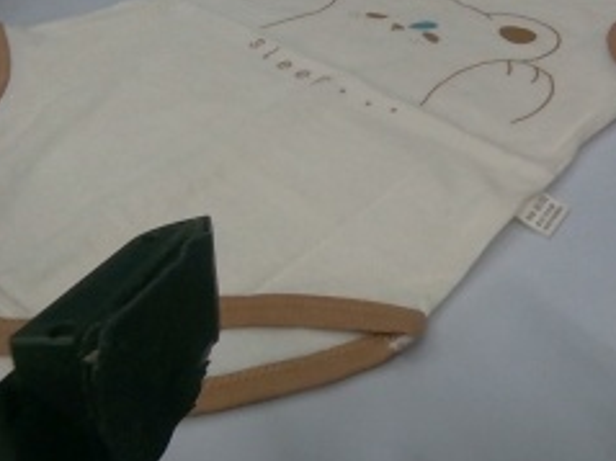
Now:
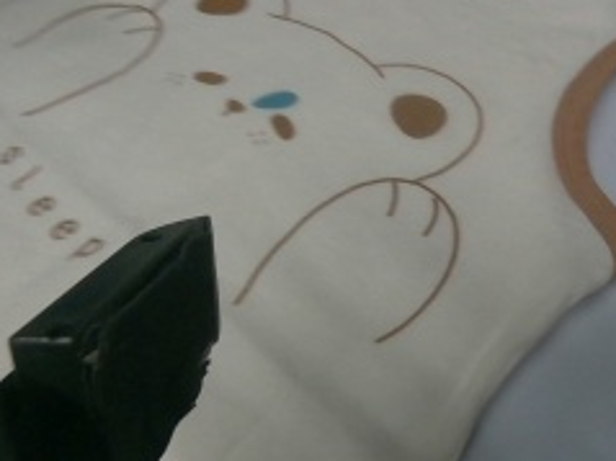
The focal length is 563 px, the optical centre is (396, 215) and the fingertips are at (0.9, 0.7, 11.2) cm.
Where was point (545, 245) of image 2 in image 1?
[609, 87]
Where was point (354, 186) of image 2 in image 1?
[483, 62]
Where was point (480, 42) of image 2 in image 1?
[552, 5]
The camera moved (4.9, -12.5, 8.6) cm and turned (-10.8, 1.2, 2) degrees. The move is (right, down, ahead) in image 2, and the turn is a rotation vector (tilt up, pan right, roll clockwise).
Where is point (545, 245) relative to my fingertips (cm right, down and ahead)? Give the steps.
In image 1: (609, 87)
Lens distortion: small
With the camera's turn undone = (609, 87) rotated by (10.8, -1.2, -2) degrees = (602, -37)
Shift in y = -37 - 245 = -282 px
Pixels from centre = -37 - 215 = -252 px
Depth = (focal length * move down - pixels from centre * move ahead) / shift = (563 * (-12.5) - (-252) * 8.6) / (-282) = (-7037.5 - (-2167.2)) / (-282) = -4870.3 / (-282) = 17.3 cm
Right of the camera = (x - centre x) * depth / focal length = (545 - 396) * 17.3 / 563 = 4.6 cm
Down from the camera = (y - centre y) * depth / focal length = (245 - 215) * 17.3 / 563 = 0.9 cm
Offset = (right, down, depth) - fingertips = (4.6, 0.9, 17.3) - (0.9, 0.7, 11.2) = (3.7, 0.2, 6.1) cm
Would closing now pinch that exact spot? no
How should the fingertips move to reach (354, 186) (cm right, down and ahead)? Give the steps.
In image 1: (483, 62)
Lens distortion: small
With the camera's turn undone = (483, 62) rotated by (10.8, -1.2, -2) degrees = (469, -62)
Shift in y = -62 - 186 = -248 px
Pixels from centre = -62 - 215 = -277 px
Depth = (focal length * move down - pixels from centre * move ahead) / shift = (563 * (-12.5) - (-277) * 8.6) / (-248) = (-7037.5 - (-2382.2)) / (-248) = -4655.3 / (-248) = 18.8 cm
Right of the camera = (x - centre x) * depth / focal length = (354 - 396) * 18.8 / 563 = -1.4 cm
Down from the camera = (y - centre y) * depth / focal length = (186 - 215) * 18.8 / 563 = -1.0 cm
Offset = (right, down, depth) - fingertips = (-1.4, -1.0, 18.8) - (0.9, 0.7, 11.2) = (-2.3, -1.7, 7.6) cm
Would closing now pinch that exact spot? no
